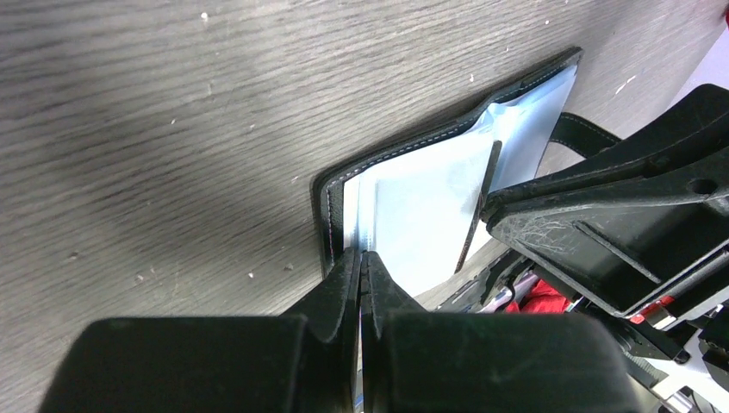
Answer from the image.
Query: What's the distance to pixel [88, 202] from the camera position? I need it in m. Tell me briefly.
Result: It's about 0.072m away.
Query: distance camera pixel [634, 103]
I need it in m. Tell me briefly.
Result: Its depth is about 0.350m.
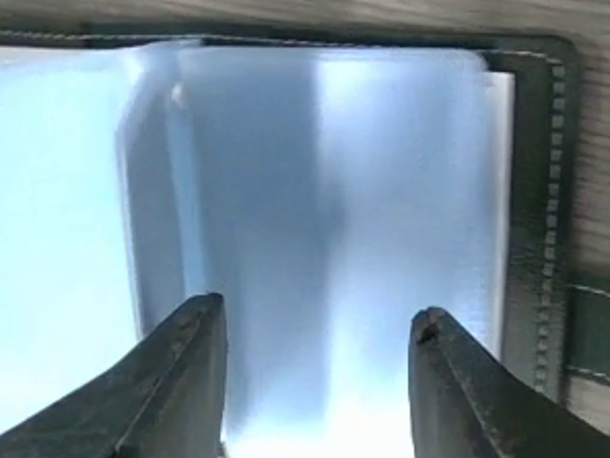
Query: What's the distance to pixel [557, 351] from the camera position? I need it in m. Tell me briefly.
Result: It's about 0.160m away.
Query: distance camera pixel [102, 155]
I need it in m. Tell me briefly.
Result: Its depth is about 0.165m.
